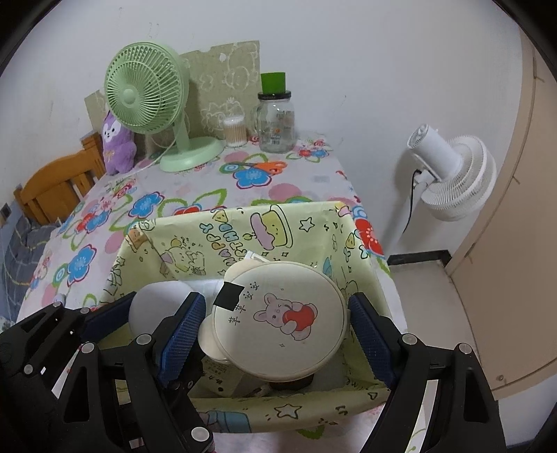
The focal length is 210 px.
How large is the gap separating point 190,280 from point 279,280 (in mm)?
145

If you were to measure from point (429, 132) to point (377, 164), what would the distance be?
0.245 m

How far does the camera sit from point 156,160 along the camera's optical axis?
481 millimetres

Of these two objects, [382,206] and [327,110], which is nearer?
[327,110]

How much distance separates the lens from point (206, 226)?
0.572 feet

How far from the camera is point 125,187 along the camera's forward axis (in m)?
0.426

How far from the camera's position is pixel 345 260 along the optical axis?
15.6 centimetres

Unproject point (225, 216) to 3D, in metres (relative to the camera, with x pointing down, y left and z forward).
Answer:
(-0.018, 0.043, 0.172)

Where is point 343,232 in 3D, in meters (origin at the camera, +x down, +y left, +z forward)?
(-0.005, -0.052, 0.162)

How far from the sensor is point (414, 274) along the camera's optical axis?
103.5 cm

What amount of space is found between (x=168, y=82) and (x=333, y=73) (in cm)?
40.8

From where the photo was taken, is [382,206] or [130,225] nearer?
[130,225]

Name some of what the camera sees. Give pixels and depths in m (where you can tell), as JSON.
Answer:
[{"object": "round cream disc", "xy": [279, 314], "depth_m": 0.107}, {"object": "wooden chair", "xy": [52, 188]}, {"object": "white fan", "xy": [449, 174], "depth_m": 0.419}, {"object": "yellow cartoon-print fabric box", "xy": [244, 237], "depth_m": 0.186}]

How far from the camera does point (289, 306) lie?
10.9 cm

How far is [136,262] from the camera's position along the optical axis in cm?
16.1

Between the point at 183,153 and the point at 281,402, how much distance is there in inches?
20.79

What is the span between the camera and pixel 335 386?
0.467 feet

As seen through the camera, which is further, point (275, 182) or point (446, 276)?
point (446, 276)
